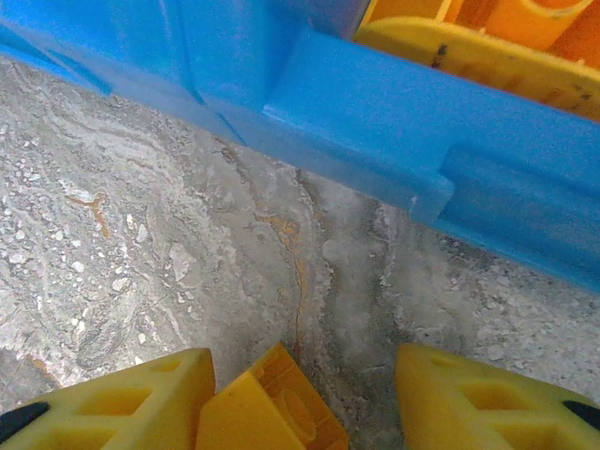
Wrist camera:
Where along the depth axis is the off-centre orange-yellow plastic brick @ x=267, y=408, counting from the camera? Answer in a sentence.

The z-distance from the camera to the off-centre orange-yellow plastic brick @ x=267, y=408 is 2.9 inches.

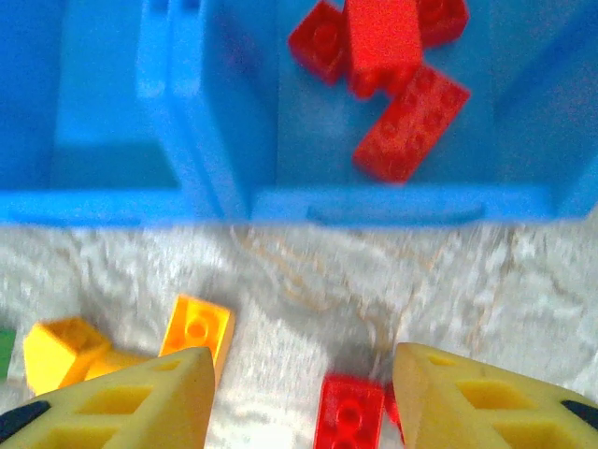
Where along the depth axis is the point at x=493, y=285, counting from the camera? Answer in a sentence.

The z-distance from the camera to the point at x=493, y=285 is 7.9 inches.

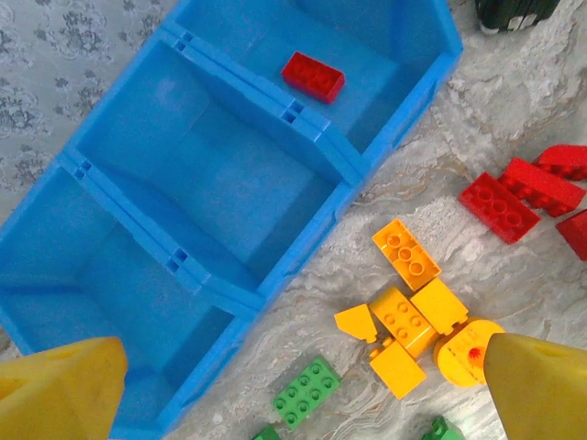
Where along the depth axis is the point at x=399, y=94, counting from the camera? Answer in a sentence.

The z-distance from the camera to the point at x=399, y=94 is 15.2 inches.

